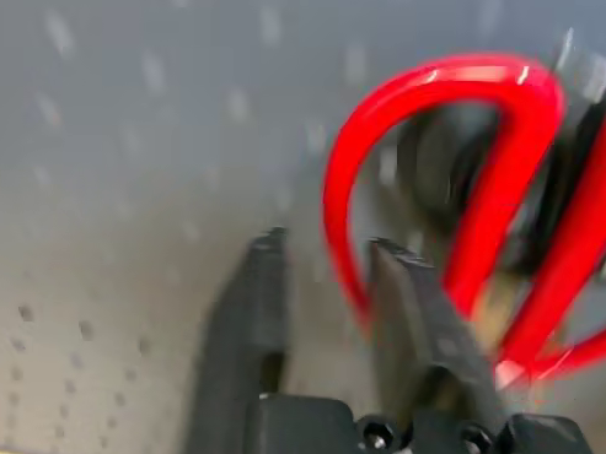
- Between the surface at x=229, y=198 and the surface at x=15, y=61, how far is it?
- 6.4cm.
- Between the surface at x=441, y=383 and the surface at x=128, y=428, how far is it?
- 19.5cm.
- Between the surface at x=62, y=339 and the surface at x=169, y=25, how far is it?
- 13.1cm.
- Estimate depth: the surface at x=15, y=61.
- 11.8cm.
